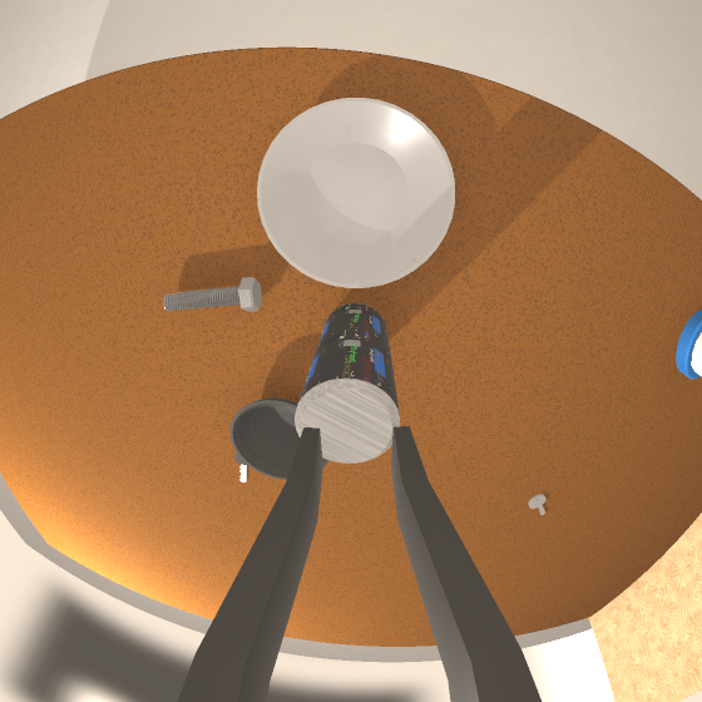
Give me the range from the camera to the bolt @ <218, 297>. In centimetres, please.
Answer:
It's about 25.2 centimetres away.
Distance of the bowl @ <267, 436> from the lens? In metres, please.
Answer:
Roughly 0.328 metres from the viewpoint.
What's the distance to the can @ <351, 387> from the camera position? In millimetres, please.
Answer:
Close to 150 millimetres.
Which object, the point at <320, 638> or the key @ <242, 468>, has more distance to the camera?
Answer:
The point at <320, 638> is the more distant one.
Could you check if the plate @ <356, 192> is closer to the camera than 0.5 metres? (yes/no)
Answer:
yes
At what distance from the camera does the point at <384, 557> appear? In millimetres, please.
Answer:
Estimated at 423 millimetres.
